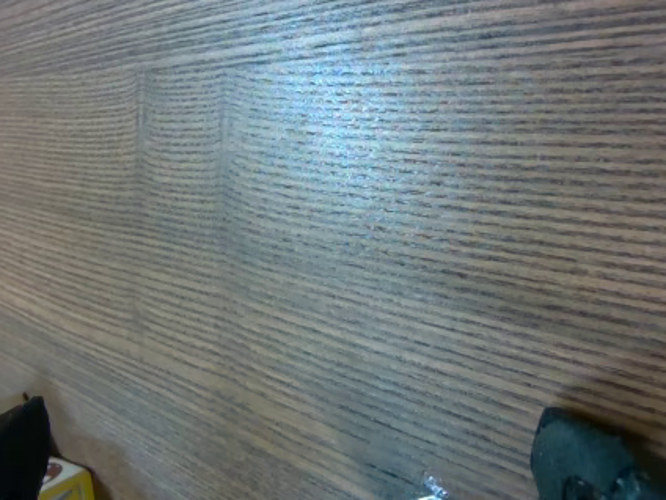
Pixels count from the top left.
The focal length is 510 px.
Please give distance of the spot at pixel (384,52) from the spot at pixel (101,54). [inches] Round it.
Roughly 4 in.
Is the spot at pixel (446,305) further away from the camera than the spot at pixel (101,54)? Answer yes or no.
No.
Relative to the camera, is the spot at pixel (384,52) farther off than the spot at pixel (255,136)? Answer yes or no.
No.
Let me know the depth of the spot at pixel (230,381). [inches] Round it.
Roughly 6 in.
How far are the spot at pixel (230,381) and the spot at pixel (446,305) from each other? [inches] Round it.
Roughly 3 in.
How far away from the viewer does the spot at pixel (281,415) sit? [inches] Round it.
Roughly 5 in.
